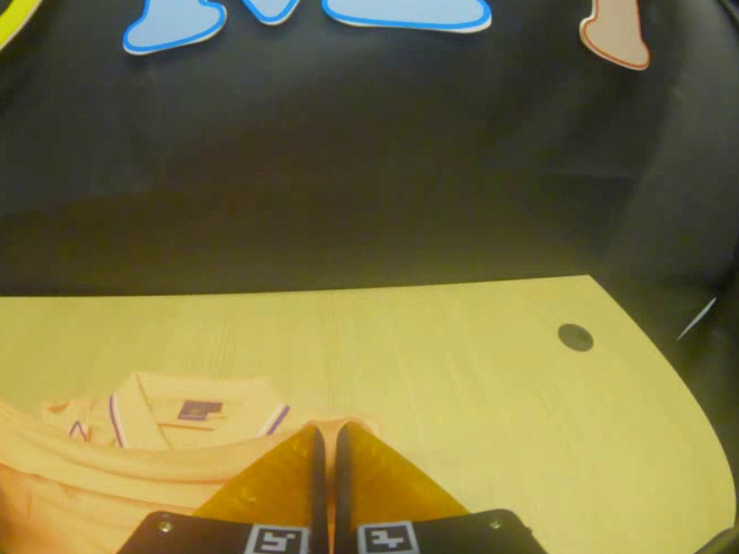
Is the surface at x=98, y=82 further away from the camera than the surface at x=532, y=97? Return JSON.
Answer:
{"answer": false}
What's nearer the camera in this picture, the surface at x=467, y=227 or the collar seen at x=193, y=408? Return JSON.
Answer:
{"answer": "collar seen at x=193, y=408"}
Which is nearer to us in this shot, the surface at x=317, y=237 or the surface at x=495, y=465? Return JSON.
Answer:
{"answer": "surface at x=495, y=465"}
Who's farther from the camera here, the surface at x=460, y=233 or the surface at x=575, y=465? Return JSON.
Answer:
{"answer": "surface at x=460, y=233"}
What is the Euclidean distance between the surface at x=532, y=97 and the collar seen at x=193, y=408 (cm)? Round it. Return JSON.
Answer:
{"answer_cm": 50}
